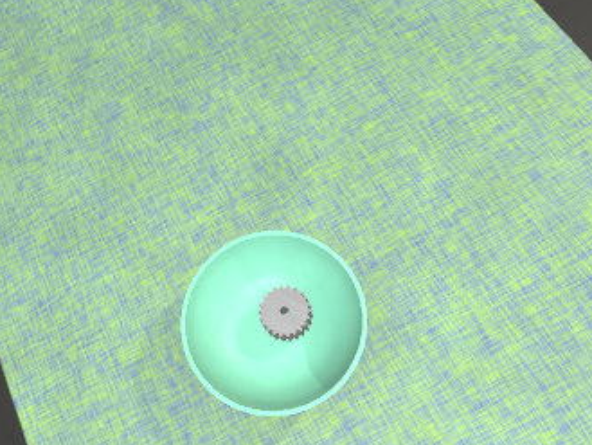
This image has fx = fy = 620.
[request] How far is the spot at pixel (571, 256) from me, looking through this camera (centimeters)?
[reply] It's roughly 44.8 cm from the lens.
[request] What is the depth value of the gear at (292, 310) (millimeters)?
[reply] 427 mm.
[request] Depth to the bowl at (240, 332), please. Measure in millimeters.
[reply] The camera is 444 mm from the bowl at (240, 332).
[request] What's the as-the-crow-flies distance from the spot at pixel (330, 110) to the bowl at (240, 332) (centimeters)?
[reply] About 19.1 cm.
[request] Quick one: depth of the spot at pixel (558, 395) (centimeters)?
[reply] The spot at pixel (558, 395) sits about 41.7 cm away.
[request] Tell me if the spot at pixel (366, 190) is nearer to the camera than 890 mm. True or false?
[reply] True.
